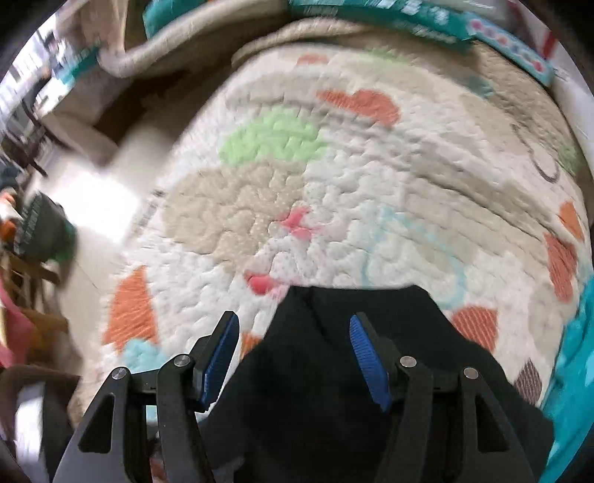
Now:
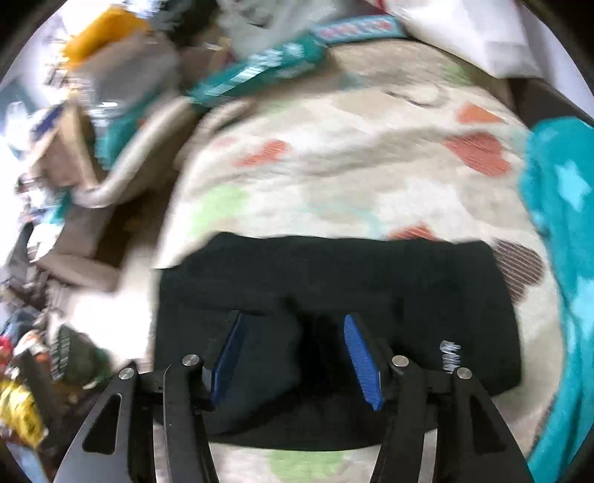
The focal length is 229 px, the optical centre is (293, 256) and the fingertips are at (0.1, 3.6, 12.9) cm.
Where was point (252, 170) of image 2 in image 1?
[340, 114]
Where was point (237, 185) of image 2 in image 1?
[312, 121]
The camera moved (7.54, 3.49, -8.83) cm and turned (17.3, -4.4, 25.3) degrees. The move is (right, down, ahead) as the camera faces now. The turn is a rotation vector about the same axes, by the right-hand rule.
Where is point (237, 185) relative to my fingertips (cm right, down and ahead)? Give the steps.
In image 1: (312, 121)
Lens distortion: noticeable, but triangulation still works here
Corrected for the turn = (312, 121) rotated by (-17.3, 4.4, -25.3) degrees = (287, 201)
Shift in x = 287 - 237 = 50 px
Pixels from centre = 287 - 293 = -6 px
Depth = (focal length · move right - pixels from centre · move ahead) / shift = (229 · 7.54 - (-6) · (-8.83)) / 50 = (1726.66 - 52.98) / 50 = 1673.68 / 50 = 33.5 cm
Right of the camera ≈ -8.8 cm
Down from the camera ≈ -11.0 cm
From the fingertips = (right, down, depth) - fingertips = (-8.8, -11.0, 33.5) - (0.1, 3.6, 12.9) = (-8.9, -14.6, 20.6) cm
Between the fingers? no
